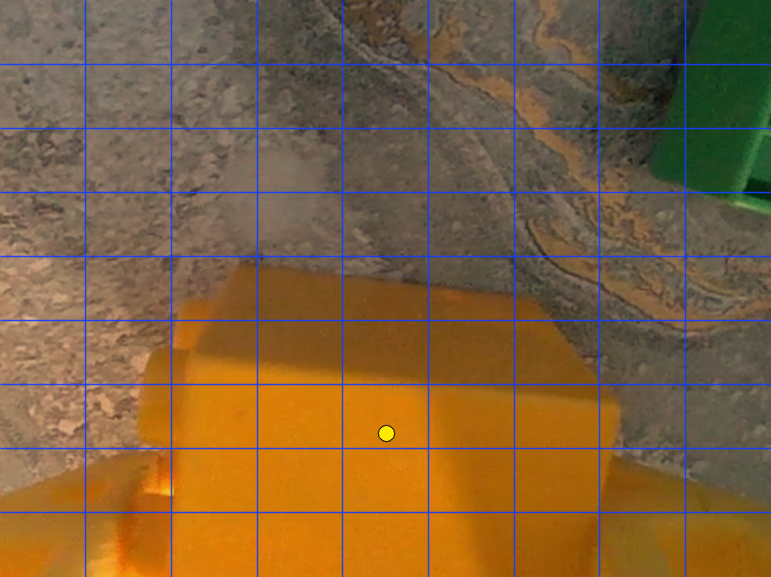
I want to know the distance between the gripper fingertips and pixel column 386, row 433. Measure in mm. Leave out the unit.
27
